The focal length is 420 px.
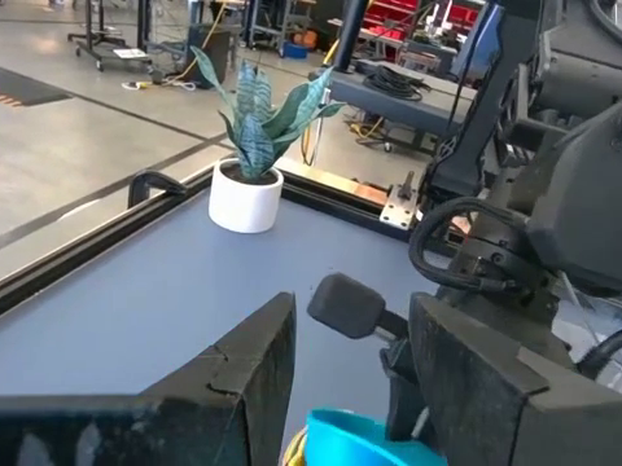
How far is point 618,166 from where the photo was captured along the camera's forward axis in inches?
5.83

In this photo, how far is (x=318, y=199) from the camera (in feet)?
2.287

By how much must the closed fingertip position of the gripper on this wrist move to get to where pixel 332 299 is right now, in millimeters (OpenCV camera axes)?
(0, 15, 113)

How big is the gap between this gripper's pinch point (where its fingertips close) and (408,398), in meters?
0.142

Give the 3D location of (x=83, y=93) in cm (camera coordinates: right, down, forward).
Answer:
(-182.3, -111.6, 337.3)

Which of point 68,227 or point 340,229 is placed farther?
point 68,227

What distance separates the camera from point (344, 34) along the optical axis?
1.043 m

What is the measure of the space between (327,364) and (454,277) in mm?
226

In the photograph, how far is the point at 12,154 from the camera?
7.594 feet

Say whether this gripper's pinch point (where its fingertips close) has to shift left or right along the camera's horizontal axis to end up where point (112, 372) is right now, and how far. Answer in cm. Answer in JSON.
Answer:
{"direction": "left", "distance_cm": 17.8}

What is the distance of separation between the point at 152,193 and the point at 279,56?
5.306m

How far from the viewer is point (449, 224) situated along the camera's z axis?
67.1 cm

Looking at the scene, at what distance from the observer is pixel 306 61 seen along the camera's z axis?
5.514 m

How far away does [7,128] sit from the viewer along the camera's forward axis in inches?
100.54

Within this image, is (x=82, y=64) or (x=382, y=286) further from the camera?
(x=82, y=64)

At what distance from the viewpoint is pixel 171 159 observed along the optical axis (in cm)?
269.5

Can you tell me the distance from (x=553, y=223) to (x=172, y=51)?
5002 mm

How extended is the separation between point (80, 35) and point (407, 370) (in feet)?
17.456

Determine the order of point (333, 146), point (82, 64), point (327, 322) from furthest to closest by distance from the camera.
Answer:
point (82, 64) → point (333, 146) → point (327, 322)

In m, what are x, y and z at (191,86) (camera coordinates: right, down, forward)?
(-1.182, -1.450, 4.157)

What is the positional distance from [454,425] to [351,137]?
378.5 centimetres

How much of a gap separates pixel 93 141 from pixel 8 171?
1.950ft

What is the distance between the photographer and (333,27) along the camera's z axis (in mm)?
5571

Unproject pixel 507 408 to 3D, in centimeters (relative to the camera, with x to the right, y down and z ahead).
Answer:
(2.9, 2.6, 6.1)

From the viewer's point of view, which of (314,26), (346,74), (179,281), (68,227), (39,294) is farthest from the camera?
(314,26)

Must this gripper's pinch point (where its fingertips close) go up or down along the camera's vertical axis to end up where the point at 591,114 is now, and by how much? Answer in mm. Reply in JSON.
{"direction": "up", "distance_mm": 84}

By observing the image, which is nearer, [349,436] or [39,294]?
[349,436]
